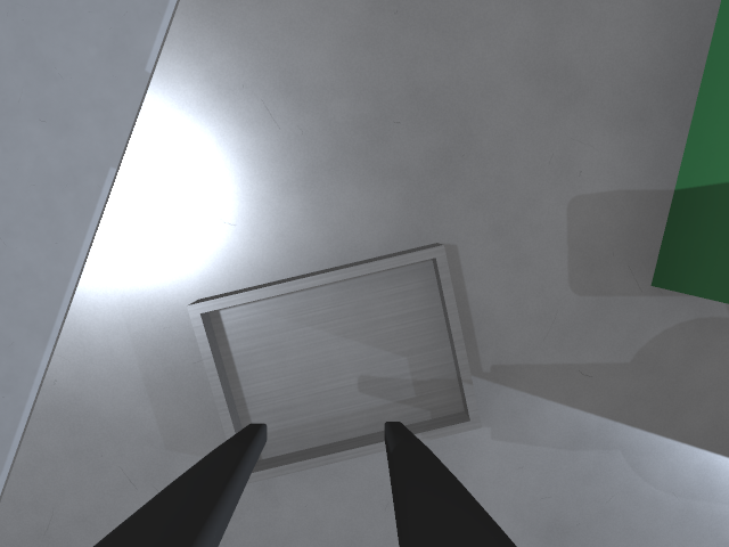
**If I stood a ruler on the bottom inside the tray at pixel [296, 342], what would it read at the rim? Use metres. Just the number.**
0.01

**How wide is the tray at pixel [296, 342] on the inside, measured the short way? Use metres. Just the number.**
0.07

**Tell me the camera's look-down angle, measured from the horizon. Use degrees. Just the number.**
82

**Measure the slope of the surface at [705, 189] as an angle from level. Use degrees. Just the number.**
90

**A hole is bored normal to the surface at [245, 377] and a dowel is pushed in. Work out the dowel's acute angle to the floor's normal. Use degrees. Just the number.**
0

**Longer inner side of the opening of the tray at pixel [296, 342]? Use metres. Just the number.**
0.09

